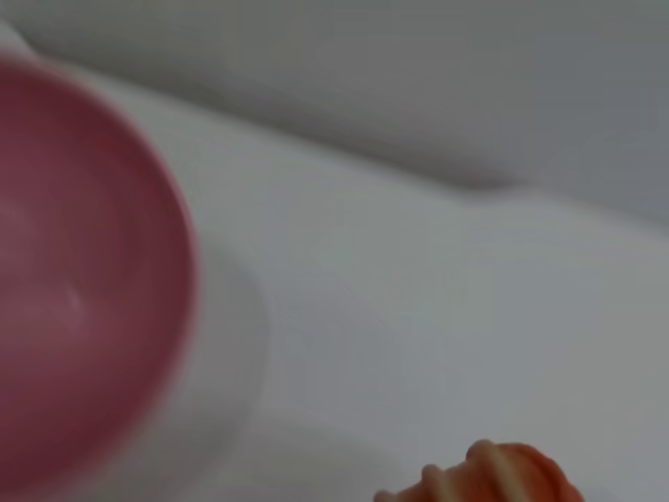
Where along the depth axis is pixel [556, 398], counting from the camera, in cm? The depth is 40.3 cm.
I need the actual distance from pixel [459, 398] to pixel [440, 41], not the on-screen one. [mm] The distance is about 218 mm.
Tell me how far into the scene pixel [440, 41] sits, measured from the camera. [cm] Close to 38.7 cm.
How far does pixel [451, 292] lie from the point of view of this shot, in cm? I'd say 42.4 cm.
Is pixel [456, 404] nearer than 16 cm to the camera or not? No.
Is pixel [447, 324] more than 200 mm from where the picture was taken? Yes.
